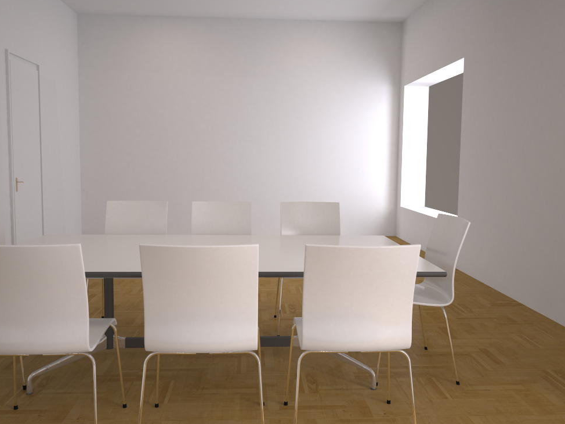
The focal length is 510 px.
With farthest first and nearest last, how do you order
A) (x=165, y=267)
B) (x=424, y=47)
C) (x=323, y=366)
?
(x=424, y=47), (x=323, y=366), (x=165, y=267)

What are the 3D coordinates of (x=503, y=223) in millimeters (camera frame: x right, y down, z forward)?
(2134, 114, 4974)

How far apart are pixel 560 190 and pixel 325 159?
4700 millimetres

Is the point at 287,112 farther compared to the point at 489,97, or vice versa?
the point at 287,112

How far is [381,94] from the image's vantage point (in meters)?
8.42

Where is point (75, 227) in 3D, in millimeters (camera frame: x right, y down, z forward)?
(-3250, 250, 8069)

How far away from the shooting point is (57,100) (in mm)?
7258

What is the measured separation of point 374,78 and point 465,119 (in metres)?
2.83

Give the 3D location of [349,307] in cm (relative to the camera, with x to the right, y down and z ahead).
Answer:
(28, 40, 216)

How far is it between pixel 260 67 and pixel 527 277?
534 cm

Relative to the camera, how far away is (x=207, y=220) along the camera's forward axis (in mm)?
4046

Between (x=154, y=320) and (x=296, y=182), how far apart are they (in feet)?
21.2

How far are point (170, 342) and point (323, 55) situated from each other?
22.9ft

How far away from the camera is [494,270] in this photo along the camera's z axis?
5.16 m

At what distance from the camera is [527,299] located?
4.56 meters

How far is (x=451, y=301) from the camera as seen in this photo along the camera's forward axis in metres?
2.94

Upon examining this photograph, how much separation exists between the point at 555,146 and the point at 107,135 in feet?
21.3

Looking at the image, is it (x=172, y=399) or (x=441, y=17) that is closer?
(x=172, y=399)

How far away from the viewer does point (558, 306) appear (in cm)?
410

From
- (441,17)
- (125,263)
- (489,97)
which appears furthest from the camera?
(441,17)

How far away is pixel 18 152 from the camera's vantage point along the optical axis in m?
5.99

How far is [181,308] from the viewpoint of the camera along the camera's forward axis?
6.96 feet

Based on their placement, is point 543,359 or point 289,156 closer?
point 543,359
